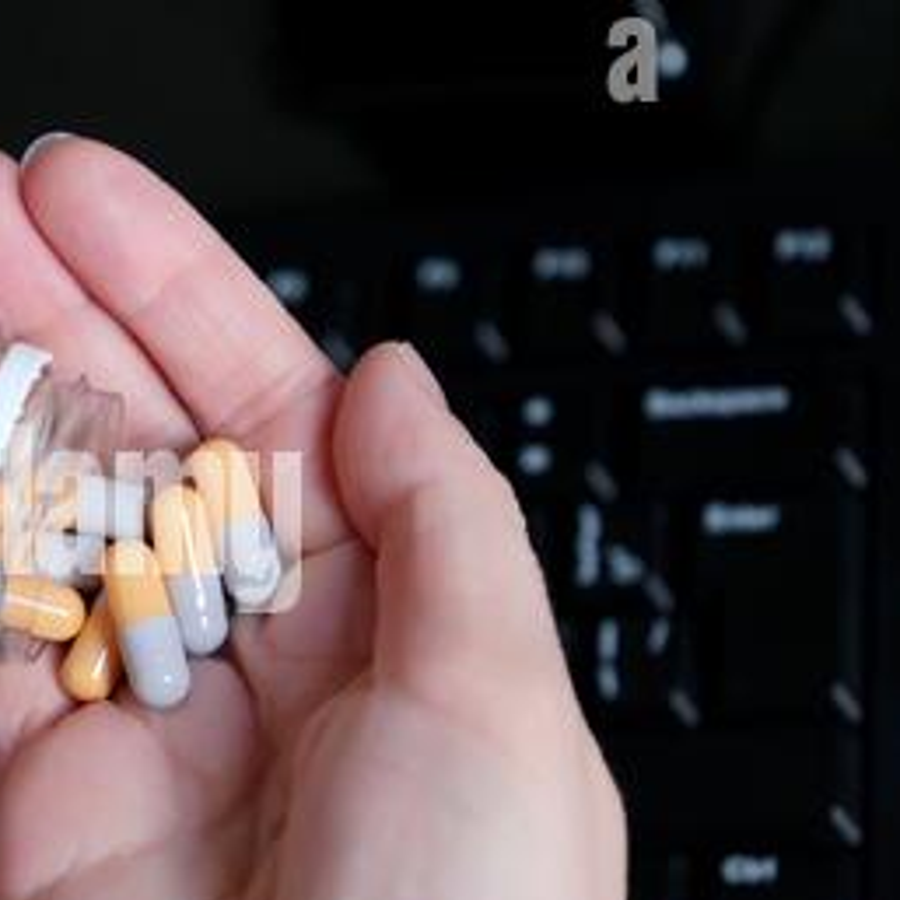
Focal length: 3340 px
Q: If you measured the capsule near (190, 569) with a tape, what would you get along its longest side? Reply in plain English.
A: The length of the capsule near (190, 569) is about 2.0 cm.
Q: Find the true width of the capsule near (190, 569). Reply in plain English.
A: The width of the capsule near (190, 569) is 0.6 cm.
Q: open gripper how much for the orange and white capsule near (236, 520)? Reply in plain English.
A: From the image, the width of the orange and white capsule near (236, 520) is estimated at 0.7 cm.
